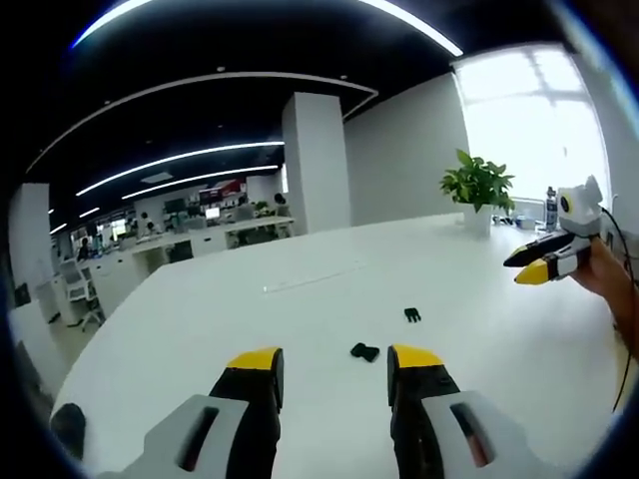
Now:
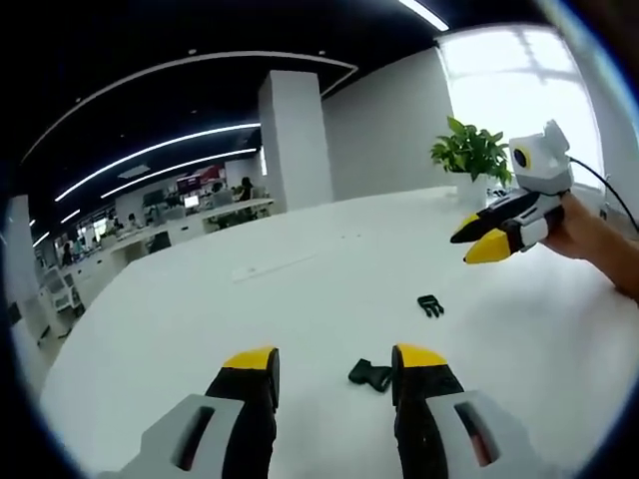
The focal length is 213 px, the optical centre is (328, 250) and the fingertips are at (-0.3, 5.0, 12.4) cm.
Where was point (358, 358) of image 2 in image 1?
[357, 343]
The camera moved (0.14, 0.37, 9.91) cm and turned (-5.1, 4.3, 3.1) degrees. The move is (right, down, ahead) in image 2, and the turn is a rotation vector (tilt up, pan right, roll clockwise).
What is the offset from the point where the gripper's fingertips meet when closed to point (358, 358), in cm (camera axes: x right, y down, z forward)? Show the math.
Match in image 1: (357, 343)
Lens distortion: small
With the camera's turn undone = (357, 343) rotated by (5.1, -4.3, -3.1) degrees = (344, 319)
Parallax in y = 319 - 358 = -39 px
Pixels from centre = 319 - 250 = 69 px
Depth = (focal length × move down - pixels from centre × move ahead) / parallax = (213 × 0.37 - 69 × 9.91) / (-39) = (78.81 - 683.79) / (-39) = -604.98 / (-39) = 15.5 cm
Right of the camera ≈ 2.4 cm
Down from the camera ≈ 8.8 cm
Offset = (right, down, depth) - fingertips = (2.4, 8.8, 15.5) - (-0.3, 5.0, 12.4) = (2.7, 3.8, 3.1) cm
Would the fingertips close on that exact spot? no
